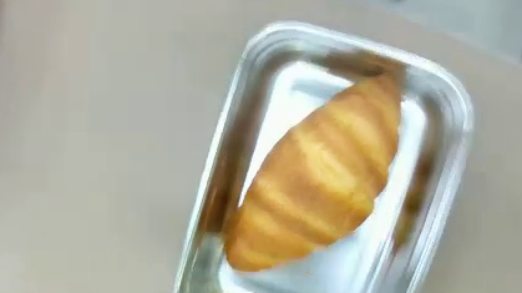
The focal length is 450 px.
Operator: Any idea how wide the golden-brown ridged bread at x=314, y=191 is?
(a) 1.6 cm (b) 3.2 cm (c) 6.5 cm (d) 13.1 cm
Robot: c
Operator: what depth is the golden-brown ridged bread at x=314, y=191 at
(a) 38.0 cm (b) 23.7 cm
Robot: b
